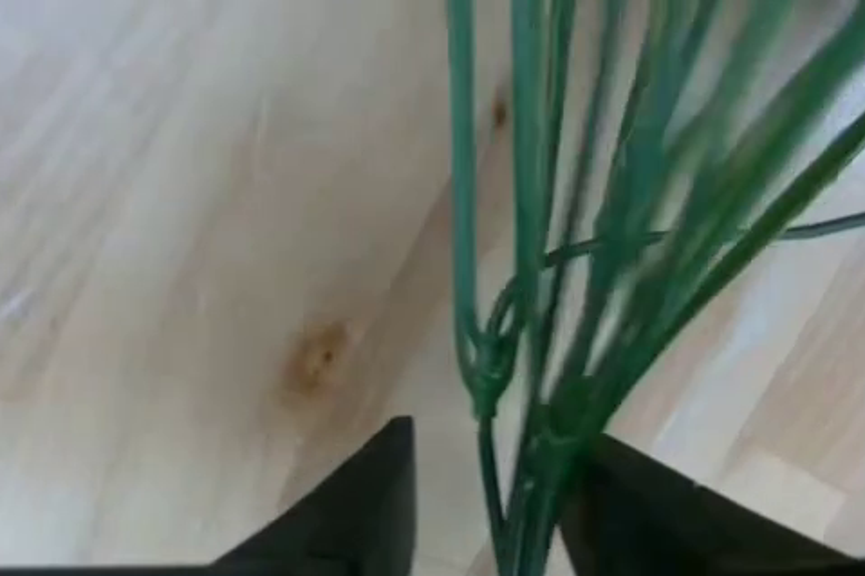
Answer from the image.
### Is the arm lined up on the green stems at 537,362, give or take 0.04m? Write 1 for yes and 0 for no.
1

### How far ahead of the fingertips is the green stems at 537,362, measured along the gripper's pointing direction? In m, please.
The along-axis distance from the fingertips to the green stems at 537,362 works out to 0.005m.

